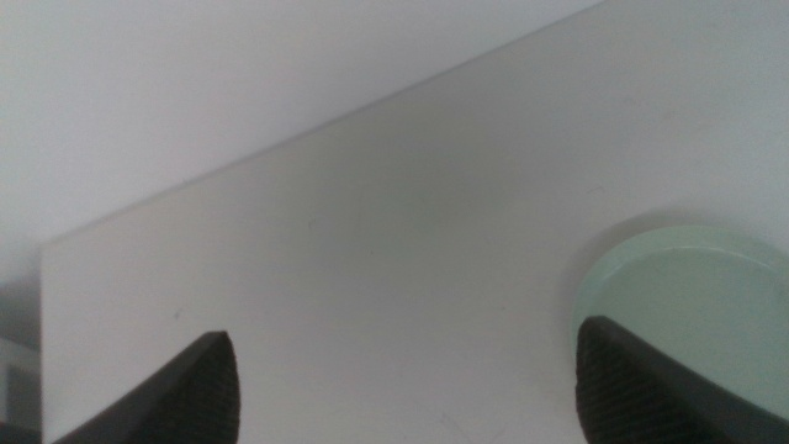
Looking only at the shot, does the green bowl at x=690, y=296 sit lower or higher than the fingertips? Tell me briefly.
The green bowl at x=690, y=296 is higher in the shot.
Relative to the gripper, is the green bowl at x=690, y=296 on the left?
No.
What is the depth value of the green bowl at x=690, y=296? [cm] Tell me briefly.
Its depth is about 43.6 centimetres.
